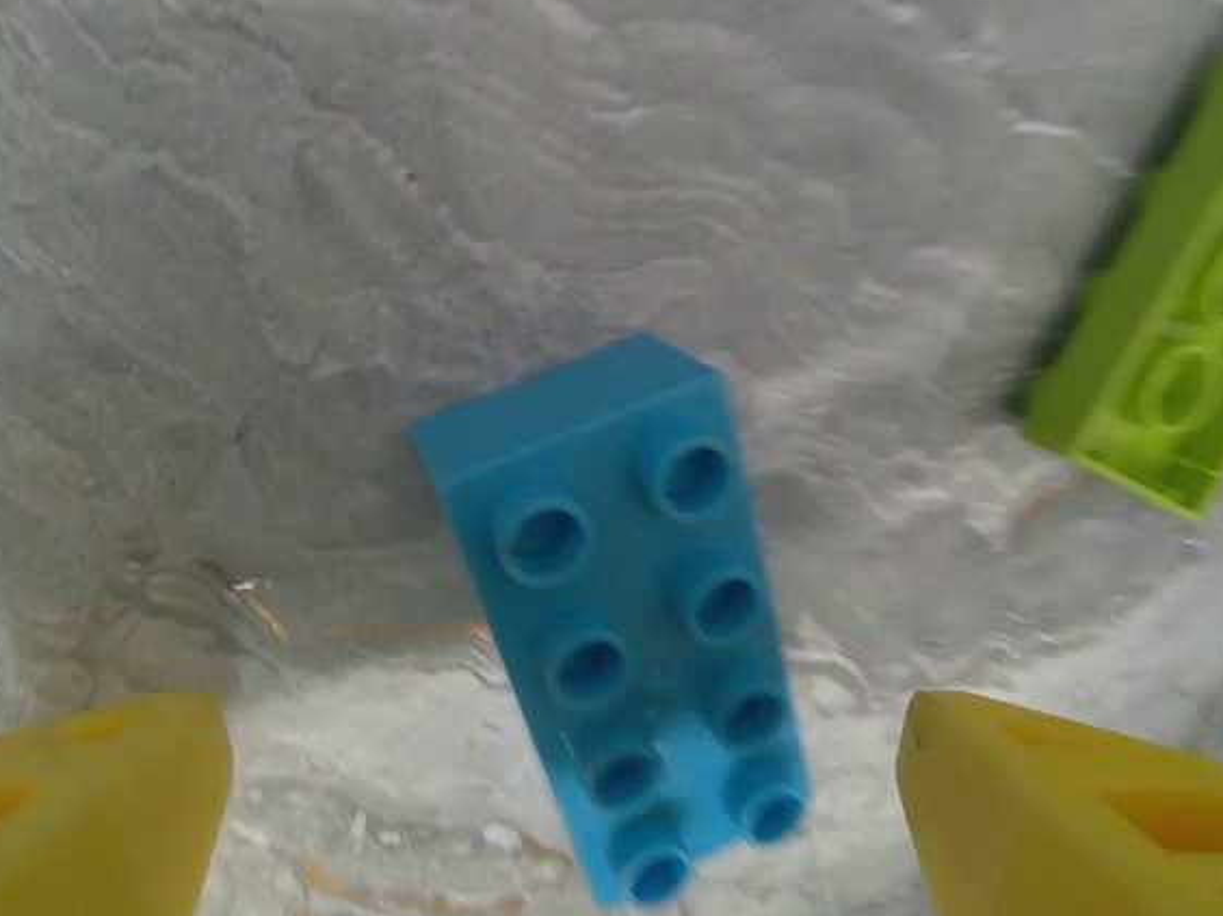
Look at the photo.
open gripper how much for the blue eight-stud brick?
(A) 3 cm
(B) 5 cm
Answer:
(A)
camera to the blue eight-stud brick distance pls
(A) 19 cm
(B) 9 cm
(C) 28 cm
(D) 13 cm
Answer:
(B)
How much length does the blue eight-stud brick have?
(A) 4 cm
(B) 7 cm
Answer:
(B)
